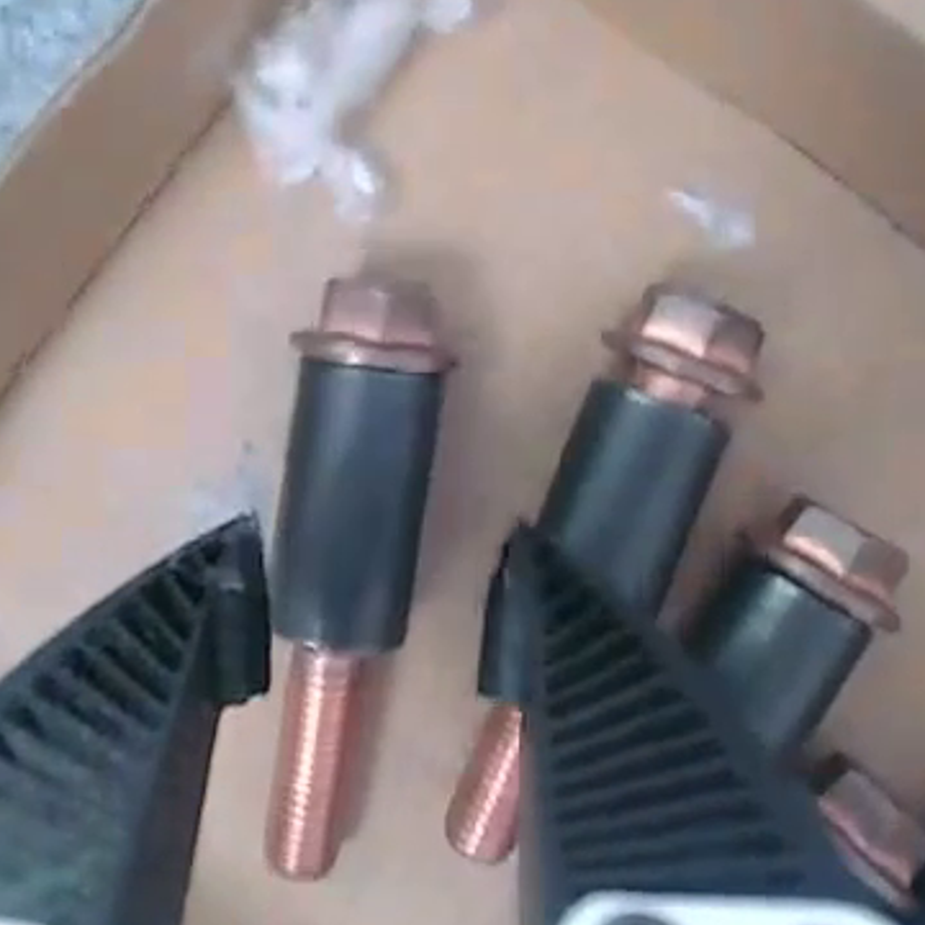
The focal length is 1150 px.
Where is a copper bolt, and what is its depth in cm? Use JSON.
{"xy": [484, 815], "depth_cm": 14.1}
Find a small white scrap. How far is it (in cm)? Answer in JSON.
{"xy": [340, 39], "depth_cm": 14.2}
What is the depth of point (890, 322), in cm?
15.0
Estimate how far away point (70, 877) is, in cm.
8.0
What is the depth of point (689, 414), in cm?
13.5
